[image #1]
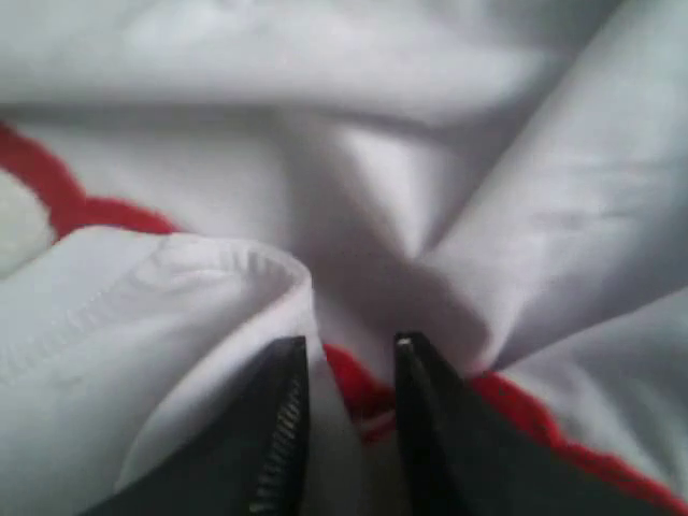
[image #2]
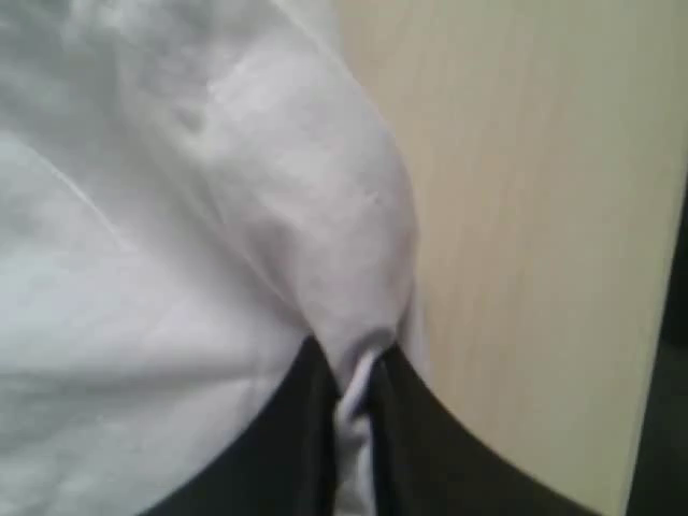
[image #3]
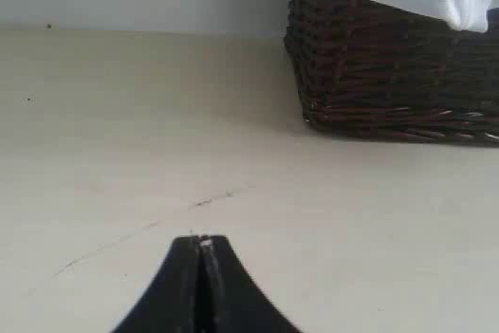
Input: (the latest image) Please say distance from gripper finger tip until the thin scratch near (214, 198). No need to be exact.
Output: Around 11 inches to the thin scratch near (214, 198).
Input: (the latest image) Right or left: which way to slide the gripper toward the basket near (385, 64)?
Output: Should be right.
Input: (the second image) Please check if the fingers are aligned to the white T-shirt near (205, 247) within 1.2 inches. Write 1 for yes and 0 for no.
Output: 0
